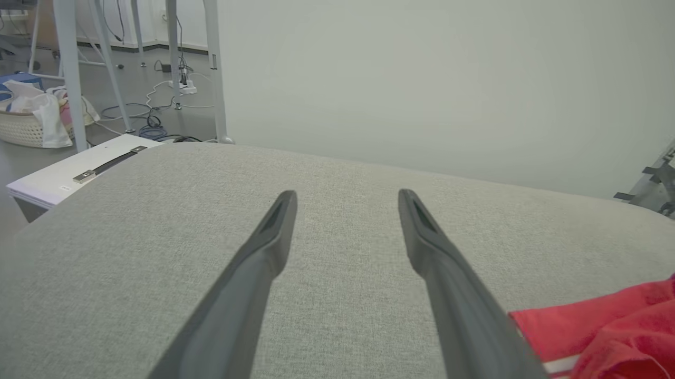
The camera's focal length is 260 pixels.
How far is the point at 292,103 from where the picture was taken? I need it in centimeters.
about 65.6 cm

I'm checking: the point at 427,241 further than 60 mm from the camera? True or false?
true

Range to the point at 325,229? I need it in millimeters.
about 298 mm

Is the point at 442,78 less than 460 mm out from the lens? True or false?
false

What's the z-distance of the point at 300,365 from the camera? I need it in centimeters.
about 18.7 cm

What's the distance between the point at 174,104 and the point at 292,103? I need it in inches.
about 51.8 in

